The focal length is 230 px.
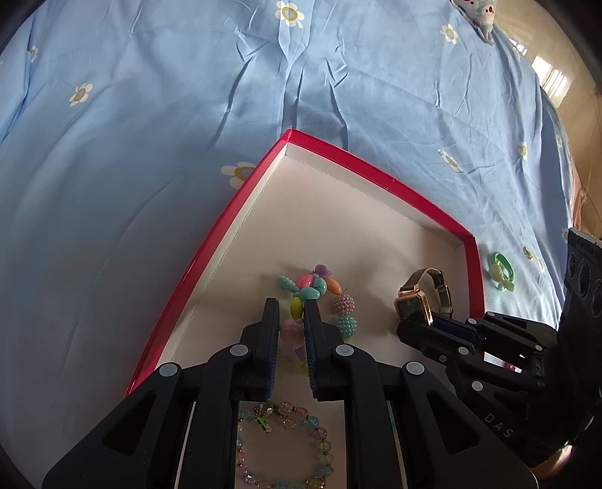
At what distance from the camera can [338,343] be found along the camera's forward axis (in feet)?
0.286

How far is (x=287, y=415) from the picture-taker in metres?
0.102

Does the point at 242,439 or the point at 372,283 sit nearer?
the point at 242,439

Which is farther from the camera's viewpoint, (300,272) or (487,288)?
(487,288)

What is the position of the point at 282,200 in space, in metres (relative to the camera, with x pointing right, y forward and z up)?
(-0.007, 0.173, 0.036)

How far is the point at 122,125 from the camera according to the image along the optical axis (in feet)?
0.626

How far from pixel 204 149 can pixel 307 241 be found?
13.6 cm

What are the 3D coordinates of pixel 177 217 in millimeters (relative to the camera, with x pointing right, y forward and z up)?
(-76, 141, 20)

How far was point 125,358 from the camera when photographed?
3.56 inches

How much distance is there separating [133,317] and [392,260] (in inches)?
7.37

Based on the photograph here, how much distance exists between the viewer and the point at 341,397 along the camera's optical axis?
6.7 cm

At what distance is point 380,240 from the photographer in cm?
18.1

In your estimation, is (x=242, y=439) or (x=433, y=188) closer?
(x=242, y=439)

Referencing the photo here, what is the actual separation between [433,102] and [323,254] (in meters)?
0.383

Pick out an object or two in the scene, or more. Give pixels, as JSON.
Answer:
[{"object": "bead bracelet", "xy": [312, 290]}]

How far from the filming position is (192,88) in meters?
0.239

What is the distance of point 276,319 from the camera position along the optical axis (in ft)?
0.332

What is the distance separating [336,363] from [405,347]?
0.099 metres
